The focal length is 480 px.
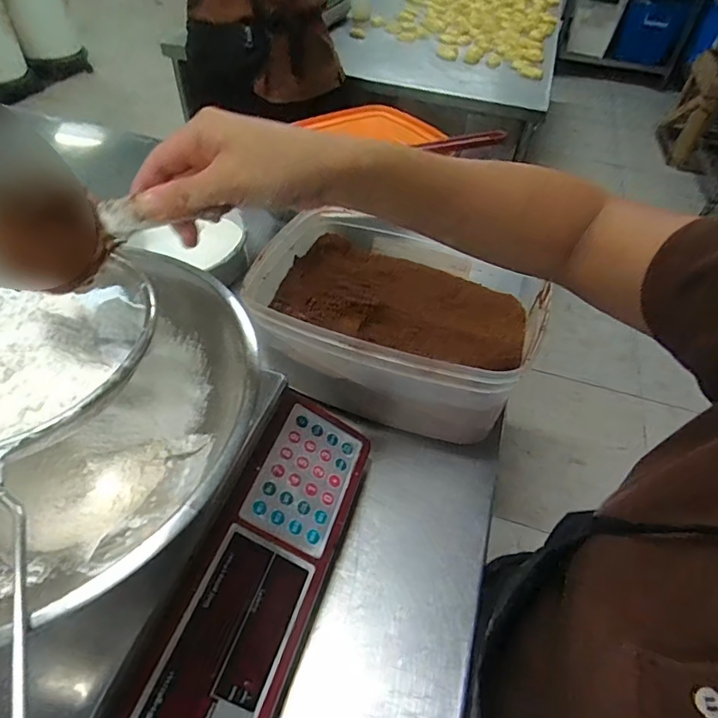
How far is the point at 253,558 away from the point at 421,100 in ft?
4.288

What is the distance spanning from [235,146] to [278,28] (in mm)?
932

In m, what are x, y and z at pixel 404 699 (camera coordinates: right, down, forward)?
(0.035, 0.263, 0.374)

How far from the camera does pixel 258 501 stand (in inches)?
15.79

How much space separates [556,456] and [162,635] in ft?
4.492

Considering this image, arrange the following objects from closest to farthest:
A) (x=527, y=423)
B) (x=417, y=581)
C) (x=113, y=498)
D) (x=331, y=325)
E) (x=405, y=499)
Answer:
(x=113, y=498) → (x=417, y=581) → (x=405, y=499) → (x=331, y=325) → (x=527, y=423)

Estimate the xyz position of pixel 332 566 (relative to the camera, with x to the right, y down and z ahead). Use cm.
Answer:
(-2.4, 18.8, 43.8)

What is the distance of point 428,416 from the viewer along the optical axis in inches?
19.78

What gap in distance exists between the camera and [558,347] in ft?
5.167

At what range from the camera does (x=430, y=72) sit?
1338 millimetres

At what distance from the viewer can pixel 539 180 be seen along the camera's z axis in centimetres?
34.6

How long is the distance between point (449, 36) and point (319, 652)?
1.841 m

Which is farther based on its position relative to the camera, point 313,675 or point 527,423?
point 527,423

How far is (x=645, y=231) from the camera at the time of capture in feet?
1.057

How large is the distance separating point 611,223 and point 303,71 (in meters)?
1.003

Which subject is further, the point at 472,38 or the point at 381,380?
the point at 472,38

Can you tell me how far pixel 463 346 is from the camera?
566 mm

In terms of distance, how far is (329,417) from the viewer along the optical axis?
18.52 inches

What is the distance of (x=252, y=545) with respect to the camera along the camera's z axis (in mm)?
382

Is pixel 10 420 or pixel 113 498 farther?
pixel 113 498

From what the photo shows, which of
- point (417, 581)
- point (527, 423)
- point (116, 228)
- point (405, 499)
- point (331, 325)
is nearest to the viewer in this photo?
point (116, 228)

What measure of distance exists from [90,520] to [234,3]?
3.432 ft

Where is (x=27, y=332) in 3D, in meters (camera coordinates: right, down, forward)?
(-0.215, -0.017, 0.315)
